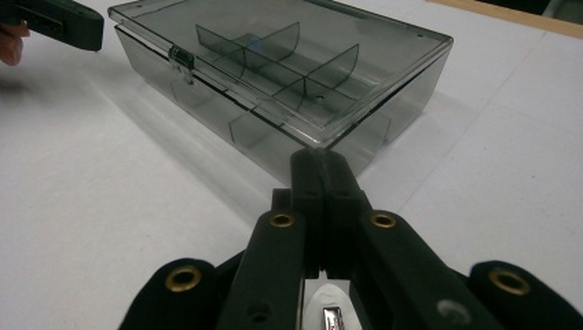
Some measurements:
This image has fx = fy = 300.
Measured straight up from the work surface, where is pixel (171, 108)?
Measured up from the work surface, pixel (171, 108) is at 0.0 centimetres.
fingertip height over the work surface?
To bring its tips level with the work surface, the hand must descend 4.0 centimetres.
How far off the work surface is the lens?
The camera is 12.7 centimetres above the work surface.
